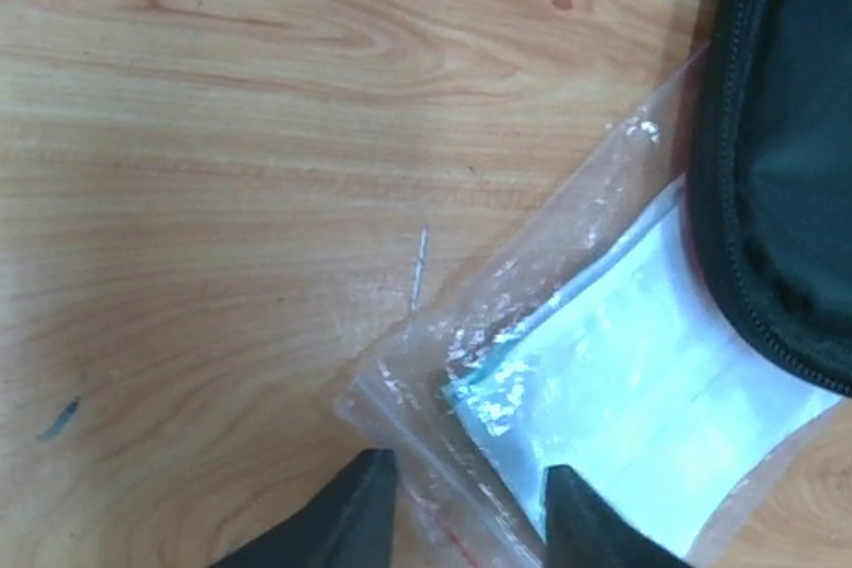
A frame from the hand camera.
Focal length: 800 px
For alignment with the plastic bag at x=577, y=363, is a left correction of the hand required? no
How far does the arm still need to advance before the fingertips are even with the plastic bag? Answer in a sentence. Moving straight along its axis, the tool tip reaches the level of the plastic bag after 2.6 cm.
